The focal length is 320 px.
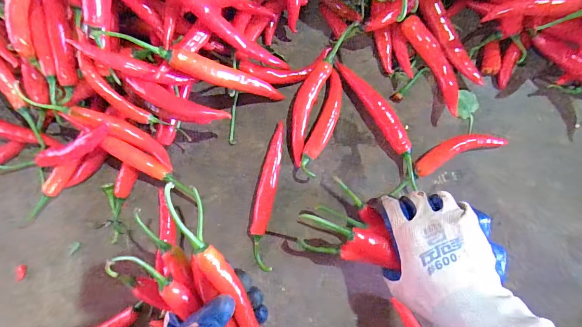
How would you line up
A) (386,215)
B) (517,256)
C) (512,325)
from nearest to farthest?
1. (512,325)
2. (386,215)
3. (517,256)

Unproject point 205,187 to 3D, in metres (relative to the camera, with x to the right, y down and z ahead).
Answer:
(-0.100, 0.028, 0.380)

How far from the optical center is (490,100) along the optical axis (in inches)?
14.59

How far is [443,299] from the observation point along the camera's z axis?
26.0 cm

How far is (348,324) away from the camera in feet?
1.18

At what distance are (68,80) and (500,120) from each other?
1.560 feet

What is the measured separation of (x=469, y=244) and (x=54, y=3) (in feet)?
1.45

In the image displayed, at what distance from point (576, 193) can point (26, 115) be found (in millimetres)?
606

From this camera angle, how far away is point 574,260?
1.138ft

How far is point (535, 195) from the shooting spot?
0.35m

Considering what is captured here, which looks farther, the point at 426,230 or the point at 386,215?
the point at 386,215

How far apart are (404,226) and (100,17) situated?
0.34 metres

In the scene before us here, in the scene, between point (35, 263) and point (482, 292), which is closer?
point (482, 292)

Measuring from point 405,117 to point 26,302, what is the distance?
0.49 m

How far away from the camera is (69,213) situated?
1.262ft

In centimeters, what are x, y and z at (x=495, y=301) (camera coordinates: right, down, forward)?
(15.7, 10.6, 24.8)

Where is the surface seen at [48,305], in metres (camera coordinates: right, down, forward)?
(-0.275, 0.161, 0.369)

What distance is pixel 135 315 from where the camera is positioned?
0.36 m

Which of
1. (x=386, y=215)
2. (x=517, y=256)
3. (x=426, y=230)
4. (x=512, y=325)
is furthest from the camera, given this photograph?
(x=517, y=256)

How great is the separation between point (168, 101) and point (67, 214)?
193 millimetres

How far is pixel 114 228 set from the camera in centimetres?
38.0

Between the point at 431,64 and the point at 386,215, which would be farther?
the point at 431,64

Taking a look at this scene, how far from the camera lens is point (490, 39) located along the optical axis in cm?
36.0
